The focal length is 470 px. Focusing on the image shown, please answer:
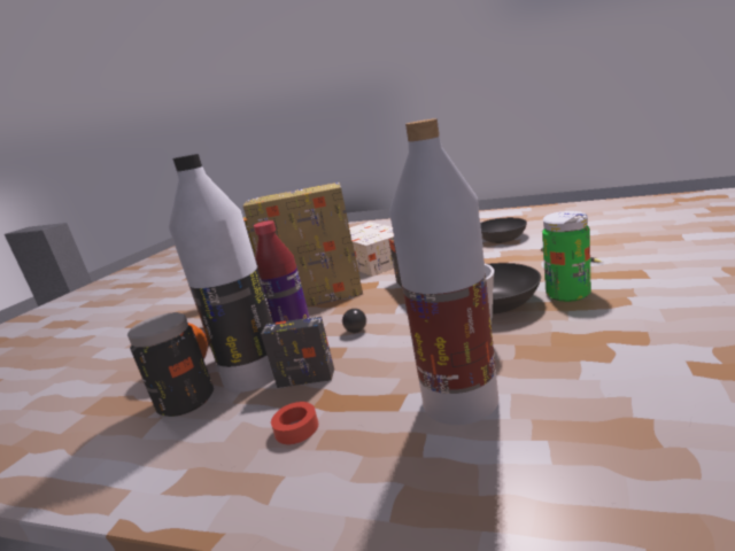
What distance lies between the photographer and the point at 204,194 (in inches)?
22.85

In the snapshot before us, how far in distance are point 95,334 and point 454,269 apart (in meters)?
0.83

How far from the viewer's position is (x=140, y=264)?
1.47 metres

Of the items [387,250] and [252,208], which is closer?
[252,208]

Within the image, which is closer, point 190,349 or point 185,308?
point 190,349

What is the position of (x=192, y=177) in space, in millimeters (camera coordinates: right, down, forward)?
(-209, -118, 580)

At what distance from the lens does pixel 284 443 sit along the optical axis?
1.721 ft

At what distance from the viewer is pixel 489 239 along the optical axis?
1014mm

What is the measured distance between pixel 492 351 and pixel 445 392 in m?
0.07

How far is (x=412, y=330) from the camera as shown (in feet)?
1.59

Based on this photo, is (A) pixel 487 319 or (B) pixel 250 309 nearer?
(A) pixel 487 319

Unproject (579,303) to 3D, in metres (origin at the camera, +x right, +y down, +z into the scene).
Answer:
(0.327, 0.043, 0.692)

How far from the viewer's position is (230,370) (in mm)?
639

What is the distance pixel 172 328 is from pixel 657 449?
21.49 inches

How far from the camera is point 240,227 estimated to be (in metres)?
0.61

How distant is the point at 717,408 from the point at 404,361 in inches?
14.12

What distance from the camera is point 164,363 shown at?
594 mm
